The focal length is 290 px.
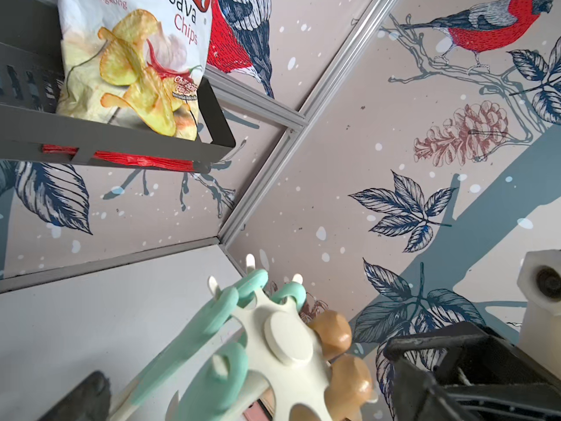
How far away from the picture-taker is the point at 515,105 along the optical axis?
614mm

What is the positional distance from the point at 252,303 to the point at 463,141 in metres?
0.664

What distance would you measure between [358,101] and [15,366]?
81.1cm

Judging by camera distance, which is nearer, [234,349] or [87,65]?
[234,349]

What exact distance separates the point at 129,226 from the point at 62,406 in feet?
2.071

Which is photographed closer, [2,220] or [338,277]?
[2,220]

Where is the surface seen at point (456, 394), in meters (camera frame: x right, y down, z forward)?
(0.102, 0.101, 0.181)

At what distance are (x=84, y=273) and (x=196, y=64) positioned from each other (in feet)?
1.508

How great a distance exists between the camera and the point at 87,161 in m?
0.270

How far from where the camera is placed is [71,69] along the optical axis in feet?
0.806

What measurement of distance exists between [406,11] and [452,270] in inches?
21.46

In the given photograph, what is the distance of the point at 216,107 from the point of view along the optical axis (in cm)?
43.0

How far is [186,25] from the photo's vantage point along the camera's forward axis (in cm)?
29.9

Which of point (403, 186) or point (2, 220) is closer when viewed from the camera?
point (2, 220)

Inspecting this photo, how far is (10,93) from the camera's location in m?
0.241

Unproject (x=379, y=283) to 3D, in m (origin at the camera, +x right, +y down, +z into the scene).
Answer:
(0.241, 0.170, 0.750)

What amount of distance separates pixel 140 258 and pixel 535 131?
0.853 m

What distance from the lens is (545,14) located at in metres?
0.587

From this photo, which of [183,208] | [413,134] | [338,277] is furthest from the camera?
[338,277]

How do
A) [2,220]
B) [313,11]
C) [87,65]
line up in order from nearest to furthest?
1. [87,65]
2. [2,220]
3. [313,11]

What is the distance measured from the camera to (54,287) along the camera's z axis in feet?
1.570

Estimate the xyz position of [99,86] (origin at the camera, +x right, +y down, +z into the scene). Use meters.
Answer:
(-0.164, -0.104, 0.251)

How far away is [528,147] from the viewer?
608mm
